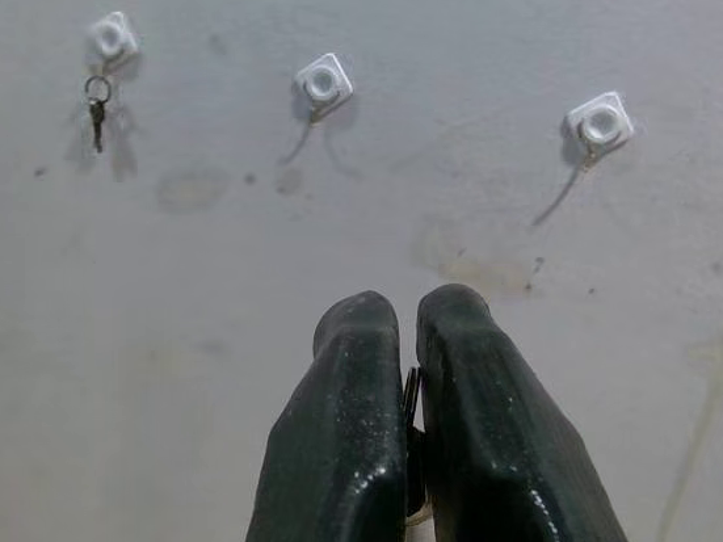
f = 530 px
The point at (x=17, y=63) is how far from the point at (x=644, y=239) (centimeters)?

The segment joining the point at (x=644, y=239) and the point at (x=17, y=63) has a length of 61.1 centimetres.

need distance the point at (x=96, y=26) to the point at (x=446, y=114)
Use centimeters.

The vector from the point at (x=96, y=26) to the point at (x=446, y=114) has a length of 34.3 centimetres.

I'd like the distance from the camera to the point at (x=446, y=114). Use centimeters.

In this image, the depth of the point at (x=446, y=114) is roughly 44.8 centimetres.

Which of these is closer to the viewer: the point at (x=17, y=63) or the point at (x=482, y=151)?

Between the point at (x=17, y=63) and the point at (x=482, y=151), the lens is nearest to the point at (x=482, y=151).

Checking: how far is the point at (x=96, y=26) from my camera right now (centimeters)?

Along the camera's viewing axis, the point at (x=96, y=26) is 50.2 centimetres out.

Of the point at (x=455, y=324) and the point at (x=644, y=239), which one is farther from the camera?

Looking at the point at (x=644, y=239) and the point at (x=455, y=324), the one further back is the point at (x=644, y=239).

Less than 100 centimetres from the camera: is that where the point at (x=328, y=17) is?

Yes

